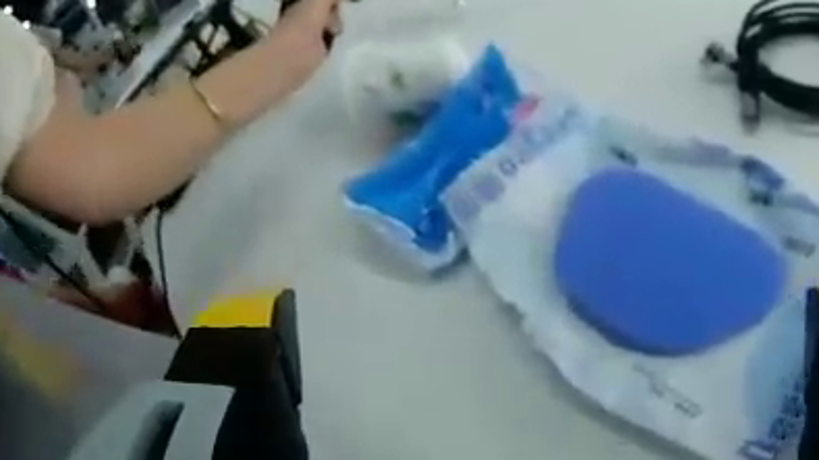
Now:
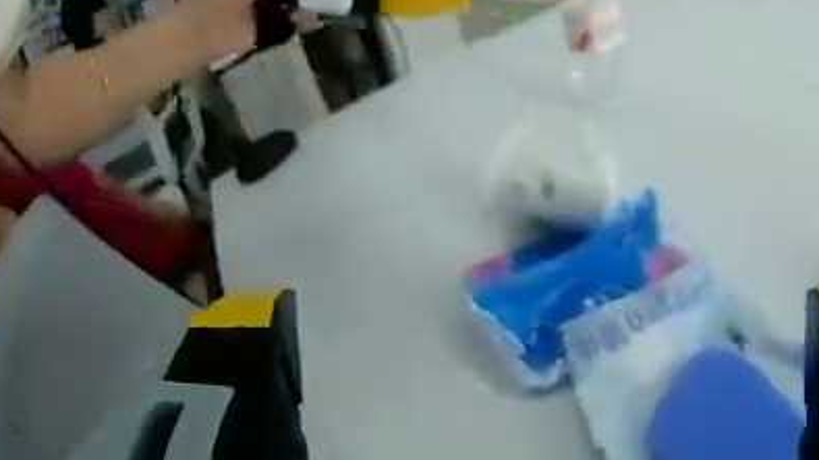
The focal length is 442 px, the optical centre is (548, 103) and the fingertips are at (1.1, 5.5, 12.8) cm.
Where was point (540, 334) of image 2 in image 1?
[430, 219]
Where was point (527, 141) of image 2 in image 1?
[372, 47]
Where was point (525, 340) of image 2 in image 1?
[415, 226]
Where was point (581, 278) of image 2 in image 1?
[454, 153]
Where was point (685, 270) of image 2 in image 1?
[544, 106]
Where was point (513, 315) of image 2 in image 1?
[395, 205]
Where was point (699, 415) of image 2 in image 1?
[603, 238]
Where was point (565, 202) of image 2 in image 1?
[418, 87]
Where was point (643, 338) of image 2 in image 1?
[520, 180]
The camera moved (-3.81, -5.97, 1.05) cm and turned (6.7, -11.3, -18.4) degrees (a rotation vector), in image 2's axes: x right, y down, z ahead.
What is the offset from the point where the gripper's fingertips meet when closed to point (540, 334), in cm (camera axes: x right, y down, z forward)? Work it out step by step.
Match in image 1: (430, 219)
Lens distortion: too large to triangulate
Depth: about 22.9 cm
Right of the camera: about -0.5 cm
Down from the camera: about 13.3 cm
Offset = (right, down, depth) - fingertips = (-0.5, 13.3, 22.9) - (1.1, 5.5, 12.8) = (-1.6, 7.8, 10.1) cm
Between the fingers? no
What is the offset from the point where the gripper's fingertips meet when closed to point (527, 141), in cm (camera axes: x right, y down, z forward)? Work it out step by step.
Match in image 1: (372, 47)
Lens distortion: too large to triangulate
Depth: about 31.0 cm
Right of the camera = (x - centre x) * depth / focal length = (527 - 548) * 31.0 / 442 = -1.5 cm
Down from the camera = (y - centre y) * depth / focal length = (141 - 103) * 31.0 / 442 = 2.7 cm
Offset = (right, down, depth) - fingertips = (-1.5, 2.7, 31.0) - (1.1, 5.5, 12.8) = (-2.6, -2.8, 18.2) cm
Between the fingers? no
